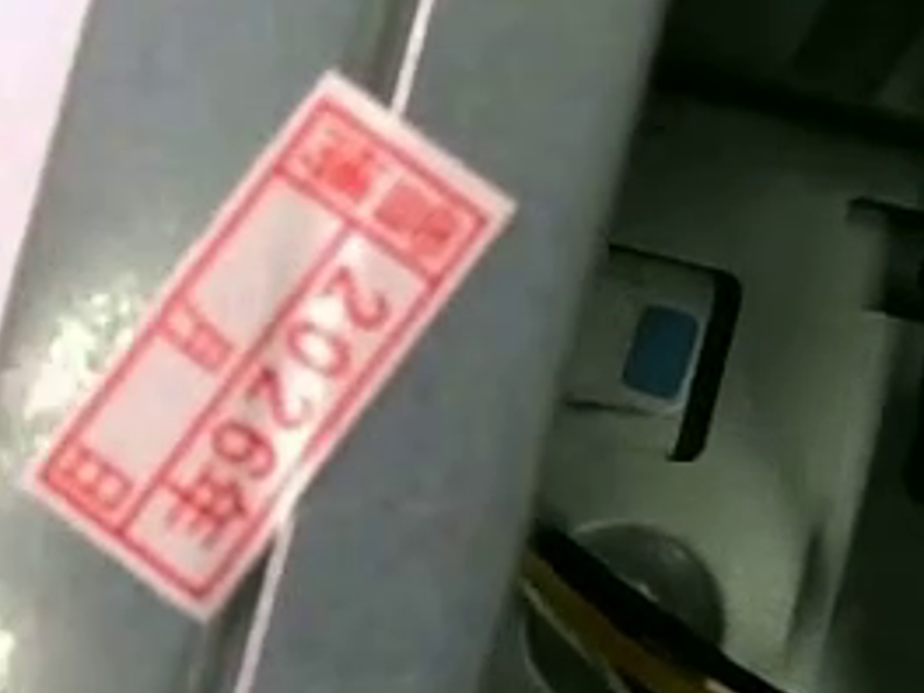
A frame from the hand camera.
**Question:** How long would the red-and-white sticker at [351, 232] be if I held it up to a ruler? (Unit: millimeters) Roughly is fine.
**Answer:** 15 mm

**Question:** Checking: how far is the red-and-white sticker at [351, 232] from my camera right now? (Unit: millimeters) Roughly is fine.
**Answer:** 40 mm

